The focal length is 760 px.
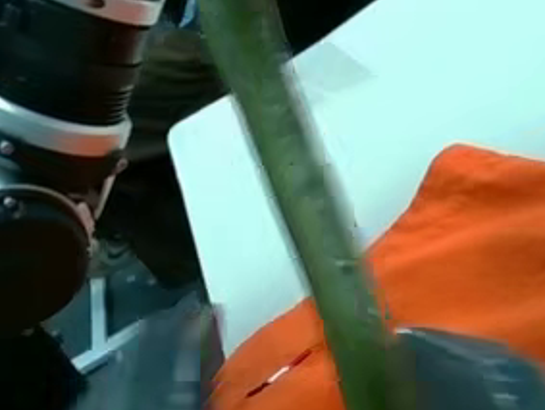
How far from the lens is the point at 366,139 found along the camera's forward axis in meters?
0.50

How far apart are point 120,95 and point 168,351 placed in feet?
0.70

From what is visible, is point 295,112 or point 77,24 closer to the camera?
point 295,112

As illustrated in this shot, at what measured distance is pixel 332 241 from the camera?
0.259 ft

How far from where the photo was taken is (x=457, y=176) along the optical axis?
36.5cm

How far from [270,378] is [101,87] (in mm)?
152

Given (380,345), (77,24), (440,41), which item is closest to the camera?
(380,345)

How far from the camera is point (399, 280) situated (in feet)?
1.13

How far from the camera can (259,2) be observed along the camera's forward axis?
83 millimetres

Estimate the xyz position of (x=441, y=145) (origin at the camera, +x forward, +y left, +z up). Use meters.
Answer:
(0.453, -0.099, 0.034)

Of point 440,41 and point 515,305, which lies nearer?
point 515,305

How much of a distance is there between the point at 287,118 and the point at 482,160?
29.7 centimetres

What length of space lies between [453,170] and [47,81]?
0.19 m

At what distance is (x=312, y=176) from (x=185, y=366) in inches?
0.93

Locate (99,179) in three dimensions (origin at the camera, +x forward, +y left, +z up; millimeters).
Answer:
(294, 66, 9)

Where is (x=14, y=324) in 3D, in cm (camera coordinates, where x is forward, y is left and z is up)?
(28.4, 9.7, -4.5)

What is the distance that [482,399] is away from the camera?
0.07m

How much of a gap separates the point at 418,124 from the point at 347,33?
18.2cm

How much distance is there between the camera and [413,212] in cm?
38.0

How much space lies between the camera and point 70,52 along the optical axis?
0.27m

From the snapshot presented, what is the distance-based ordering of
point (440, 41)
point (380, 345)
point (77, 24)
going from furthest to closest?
point (440, 41) → point (77, 24) → point (380, 345)

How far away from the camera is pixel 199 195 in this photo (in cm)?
57.2
